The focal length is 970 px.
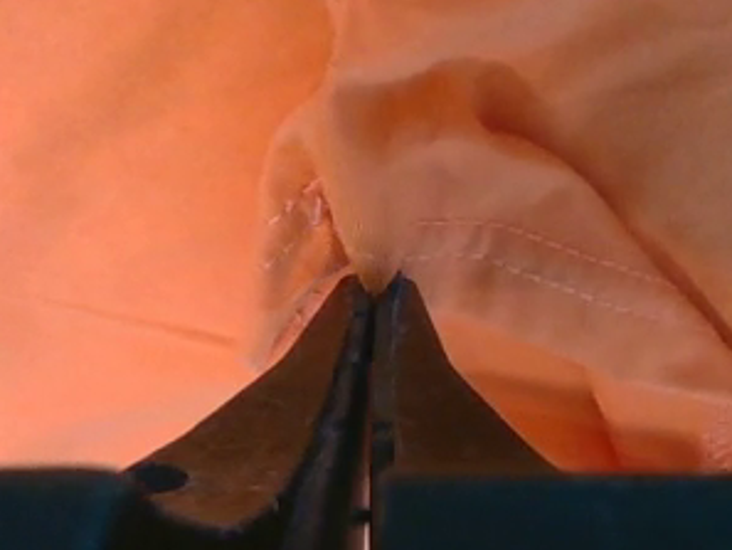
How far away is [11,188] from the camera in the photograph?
17.1cm

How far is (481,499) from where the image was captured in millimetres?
34

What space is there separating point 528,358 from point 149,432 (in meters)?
0.103

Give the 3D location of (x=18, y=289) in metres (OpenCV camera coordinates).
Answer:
(-0.069, 0.003, 0.196)

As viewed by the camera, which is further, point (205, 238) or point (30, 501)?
point (205, 238)

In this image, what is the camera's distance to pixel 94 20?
140 millimetres

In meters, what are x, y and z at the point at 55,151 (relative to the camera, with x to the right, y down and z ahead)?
(-0.052, -0.021, 0.163)

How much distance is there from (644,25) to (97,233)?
0.104 metres

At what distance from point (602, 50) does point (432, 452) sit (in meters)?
0.076

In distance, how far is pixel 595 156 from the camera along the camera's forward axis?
151 mm

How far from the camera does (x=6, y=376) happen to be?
0.223m

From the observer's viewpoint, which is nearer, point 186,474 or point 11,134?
point 186,474

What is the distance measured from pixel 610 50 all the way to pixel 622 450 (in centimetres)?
9.3

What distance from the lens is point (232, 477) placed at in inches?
3.03

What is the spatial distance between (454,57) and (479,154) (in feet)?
0.053

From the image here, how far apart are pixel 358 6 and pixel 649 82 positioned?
1.79 inches

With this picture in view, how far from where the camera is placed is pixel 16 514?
0.034 m

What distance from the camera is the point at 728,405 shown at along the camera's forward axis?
188mm

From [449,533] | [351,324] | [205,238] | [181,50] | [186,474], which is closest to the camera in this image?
[449,533]

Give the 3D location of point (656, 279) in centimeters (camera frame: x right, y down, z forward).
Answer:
(5.0, 0.1, 16.6)

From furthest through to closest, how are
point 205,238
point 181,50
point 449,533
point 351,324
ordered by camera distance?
1. point 205,238
2. point 181,50
3. point 351,324
4. point 449,533

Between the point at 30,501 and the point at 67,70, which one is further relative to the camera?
the point at 67,70

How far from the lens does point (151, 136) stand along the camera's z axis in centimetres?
15.9
